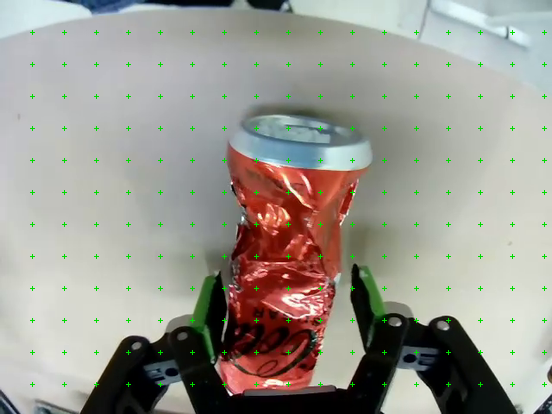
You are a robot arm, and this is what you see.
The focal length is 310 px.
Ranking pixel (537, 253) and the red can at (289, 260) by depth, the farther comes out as pixel (537, 253).
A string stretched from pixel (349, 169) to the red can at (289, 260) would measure 3.6 cm.
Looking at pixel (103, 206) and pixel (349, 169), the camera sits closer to pixel (349, 169).
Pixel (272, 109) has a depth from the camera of 12.8 cm.
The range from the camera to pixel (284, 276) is 10.6 cm.
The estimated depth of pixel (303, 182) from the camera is 9.6 cm.
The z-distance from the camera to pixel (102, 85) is 11.9 cm.
